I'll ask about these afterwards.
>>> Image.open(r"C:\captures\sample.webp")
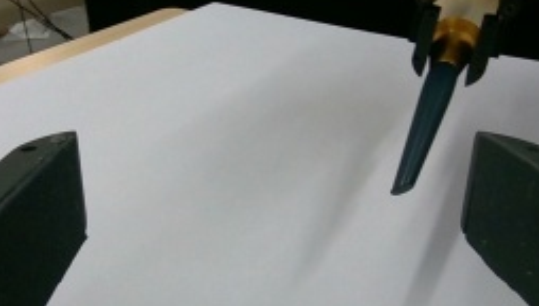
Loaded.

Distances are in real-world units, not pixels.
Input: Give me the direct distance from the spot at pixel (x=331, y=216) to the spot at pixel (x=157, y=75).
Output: I get 26 cm.
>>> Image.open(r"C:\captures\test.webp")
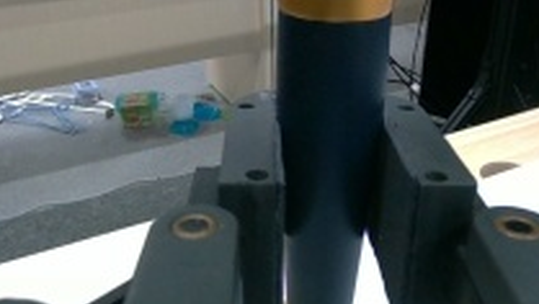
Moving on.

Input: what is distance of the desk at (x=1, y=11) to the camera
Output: It's about 131 cm away.
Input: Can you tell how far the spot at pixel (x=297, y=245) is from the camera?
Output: Roughly 11 cm.
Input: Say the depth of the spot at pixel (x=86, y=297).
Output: Estimated at 36 cm.
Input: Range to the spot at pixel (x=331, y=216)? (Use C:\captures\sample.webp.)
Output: 29 cm or so.
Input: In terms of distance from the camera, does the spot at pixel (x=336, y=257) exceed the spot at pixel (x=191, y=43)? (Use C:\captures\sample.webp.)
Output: Nope.
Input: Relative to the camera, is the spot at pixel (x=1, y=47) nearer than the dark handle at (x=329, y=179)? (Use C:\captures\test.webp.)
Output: Nope.
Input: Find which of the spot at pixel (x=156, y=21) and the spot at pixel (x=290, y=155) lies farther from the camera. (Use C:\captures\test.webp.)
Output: The spot at pixel (x=156, y=21) lies farther out.
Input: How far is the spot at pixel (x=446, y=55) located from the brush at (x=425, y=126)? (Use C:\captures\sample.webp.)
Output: ~6 cm
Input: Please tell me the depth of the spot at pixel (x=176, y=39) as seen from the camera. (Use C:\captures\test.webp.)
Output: Depth: 154 cm.
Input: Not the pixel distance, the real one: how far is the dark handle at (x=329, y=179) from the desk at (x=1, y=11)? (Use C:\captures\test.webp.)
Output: Just about 142 cm.
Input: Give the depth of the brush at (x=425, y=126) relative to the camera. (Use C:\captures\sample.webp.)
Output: The camera is 25 cm from the brush at (x=425, y=126).
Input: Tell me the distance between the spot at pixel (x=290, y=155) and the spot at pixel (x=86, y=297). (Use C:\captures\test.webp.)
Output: roughly 30 cm
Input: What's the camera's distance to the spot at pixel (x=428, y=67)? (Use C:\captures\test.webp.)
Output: Approximately 147 cm.
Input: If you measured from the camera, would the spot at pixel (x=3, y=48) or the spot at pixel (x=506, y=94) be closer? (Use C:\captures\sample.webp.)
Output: The spot at pixel (x=506, y=94).
